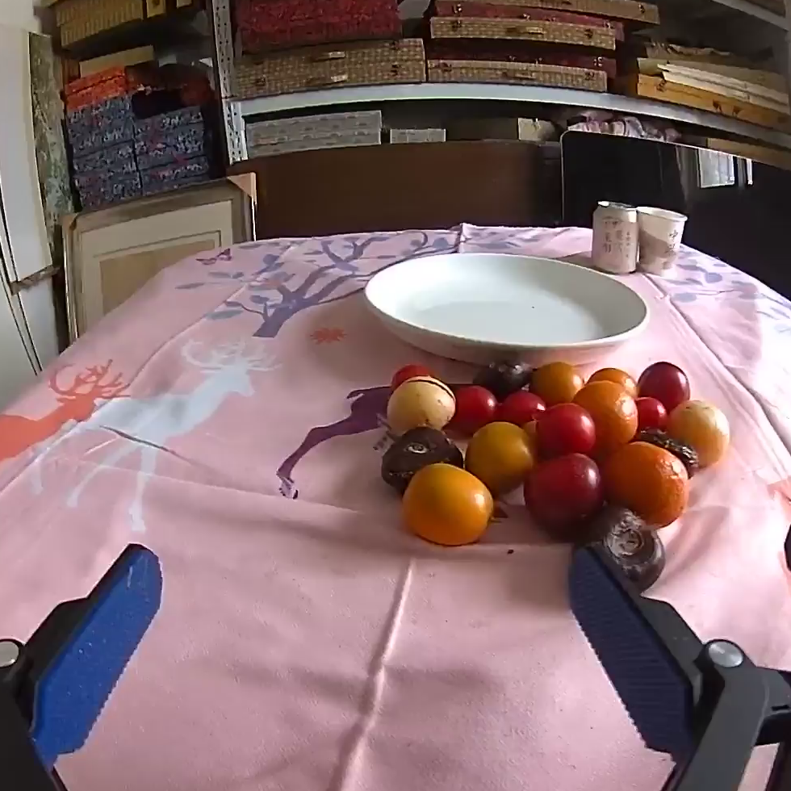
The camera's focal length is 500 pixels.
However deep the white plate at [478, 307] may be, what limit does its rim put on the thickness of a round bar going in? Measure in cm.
About 24.8 centimeters

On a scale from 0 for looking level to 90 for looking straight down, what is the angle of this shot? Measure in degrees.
About 29 deg

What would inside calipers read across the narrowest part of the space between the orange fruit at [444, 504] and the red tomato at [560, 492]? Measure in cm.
About 1.7 centimeters

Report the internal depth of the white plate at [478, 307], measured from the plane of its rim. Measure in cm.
About 3.0 centimeters

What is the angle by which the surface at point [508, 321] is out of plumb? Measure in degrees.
About 87 deg

